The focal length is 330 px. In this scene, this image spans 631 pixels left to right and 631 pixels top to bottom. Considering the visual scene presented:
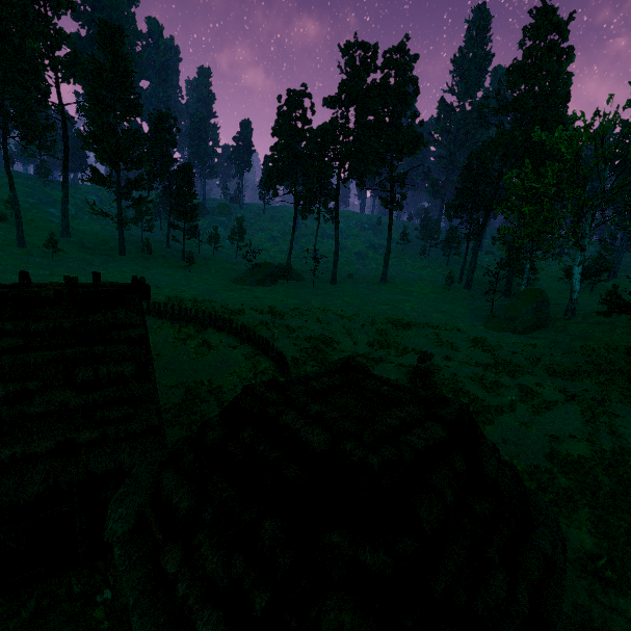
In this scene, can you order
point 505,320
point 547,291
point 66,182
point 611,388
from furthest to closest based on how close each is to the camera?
point 547,291 → point 66,182 → point 505,320 → point 611,388

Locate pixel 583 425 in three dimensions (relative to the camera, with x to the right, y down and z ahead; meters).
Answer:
(14.91, 6.14, 18.20)

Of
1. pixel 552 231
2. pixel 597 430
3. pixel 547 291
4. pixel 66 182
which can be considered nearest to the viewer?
pixel 597 430

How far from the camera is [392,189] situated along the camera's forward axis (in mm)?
55043

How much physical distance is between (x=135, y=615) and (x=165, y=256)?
63.4 metres

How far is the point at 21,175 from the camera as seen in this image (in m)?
79.4

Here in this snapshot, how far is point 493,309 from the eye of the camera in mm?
48438

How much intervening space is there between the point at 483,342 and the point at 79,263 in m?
53.1

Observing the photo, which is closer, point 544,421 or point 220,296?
point 544,421

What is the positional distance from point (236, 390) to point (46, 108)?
178 feet

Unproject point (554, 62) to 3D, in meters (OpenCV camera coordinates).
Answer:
(34.90, -36.85, 48.62)

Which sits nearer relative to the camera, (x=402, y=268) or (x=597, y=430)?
(x=597, y=430)

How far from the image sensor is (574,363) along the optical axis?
90.2ft

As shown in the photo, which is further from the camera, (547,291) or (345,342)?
(547,291)

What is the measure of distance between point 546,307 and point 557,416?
22.9m

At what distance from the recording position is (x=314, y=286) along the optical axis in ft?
175

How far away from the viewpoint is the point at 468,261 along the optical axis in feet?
249

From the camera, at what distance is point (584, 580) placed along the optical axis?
932 cm

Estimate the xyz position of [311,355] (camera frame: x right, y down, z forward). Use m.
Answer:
(-0.31, 2.98, 24.93)

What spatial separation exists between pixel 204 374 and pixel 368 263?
59803mm

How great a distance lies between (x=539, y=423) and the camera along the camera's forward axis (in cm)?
1806

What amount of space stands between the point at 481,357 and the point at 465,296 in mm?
31362

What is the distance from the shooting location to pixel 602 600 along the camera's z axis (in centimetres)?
879
